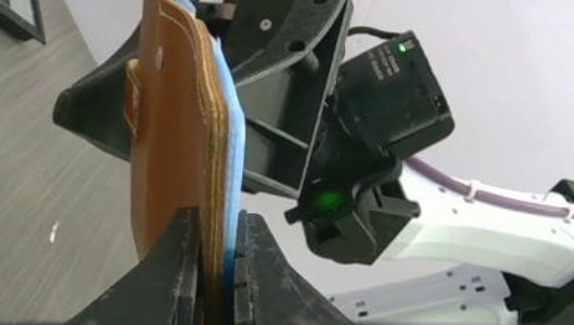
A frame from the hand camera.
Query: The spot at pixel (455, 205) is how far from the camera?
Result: 18.3 inches
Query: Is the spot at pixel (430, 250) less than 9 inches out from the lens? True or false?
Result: False
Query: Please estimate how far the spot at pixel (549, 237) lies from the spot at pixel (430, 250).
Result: 3.9 inches
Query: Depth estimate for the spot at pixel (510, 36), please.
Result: 31.8 inches
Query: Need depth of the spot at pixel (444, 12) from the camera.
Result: 31.3 inches
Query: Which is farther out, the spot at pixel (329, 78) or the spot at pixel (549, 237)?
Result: The spot at pixel (549, 237)
